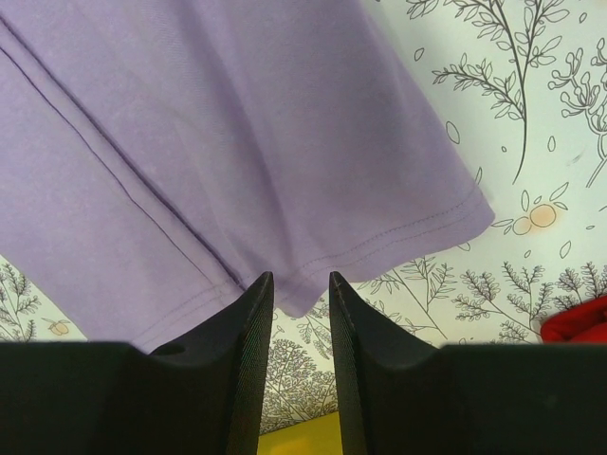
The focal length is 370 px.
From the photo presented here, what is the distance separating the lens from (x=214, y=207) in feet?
0.59

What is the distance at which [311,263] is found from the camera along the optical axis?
0.651 feet

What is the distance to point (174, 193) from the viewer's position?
0.19 m

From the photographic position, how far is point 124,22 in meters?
0.15

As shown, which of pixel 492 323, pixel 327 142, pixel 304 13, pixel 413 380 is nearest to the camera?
pixel 413 380

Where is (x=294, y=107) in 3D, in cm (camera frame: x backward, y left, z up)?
(-15.7, 0.4, 5.3)

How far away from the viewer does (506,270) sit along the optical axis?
19.4cm

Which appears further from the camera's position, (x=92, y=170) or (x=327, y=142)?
(x=92, y=170)

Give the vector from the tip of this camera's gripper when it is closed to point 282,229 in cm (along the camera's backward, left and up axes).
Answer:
(-3.6, 0.9, 2.0)

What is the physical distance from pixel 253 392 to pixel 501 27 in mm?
156

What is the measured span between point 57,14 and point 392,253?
18.4 cm

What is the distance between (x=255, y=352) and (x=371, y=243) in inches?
4.39

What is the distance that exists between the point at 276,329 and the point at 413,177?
0.12m

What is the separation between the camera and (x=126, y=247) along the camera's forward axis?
0.21 m

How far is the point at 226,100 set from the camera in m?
0.16

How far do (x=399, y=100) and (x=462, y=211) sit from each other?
62 millimetres

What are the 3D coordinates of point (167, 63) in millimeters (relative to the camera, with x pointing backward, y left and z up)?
(-159, 59, 72)

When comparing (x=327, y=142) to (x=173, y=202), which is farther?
(x=173, y=202)

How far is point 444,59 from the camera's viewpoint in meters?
0.15

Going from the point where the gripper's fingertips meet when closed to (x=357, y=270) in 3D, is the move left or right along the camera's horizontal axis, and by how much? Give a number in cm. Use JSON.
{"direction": "right", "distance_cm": 2.9}

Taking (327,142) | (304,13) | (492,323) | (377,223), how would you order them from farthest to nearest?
(492,323)
(377,223)
(327,142)
(304,13)

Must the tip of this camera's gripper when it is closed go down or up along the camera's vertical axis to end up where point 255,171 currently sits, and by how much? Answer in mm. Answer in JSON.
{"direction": "up", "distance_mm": 47}

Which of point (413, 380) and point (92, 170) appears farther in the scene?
point (92, 170)

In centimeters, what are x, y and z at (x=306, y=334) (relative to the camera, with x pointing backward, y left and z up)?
(-23.0, -0.2, -6.3)

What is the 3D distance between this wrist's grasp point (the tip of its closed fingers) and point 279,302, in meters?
0.07

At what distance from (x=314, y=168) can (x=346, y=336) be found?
0.330 ft

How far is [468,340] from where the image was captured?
0.22 meters
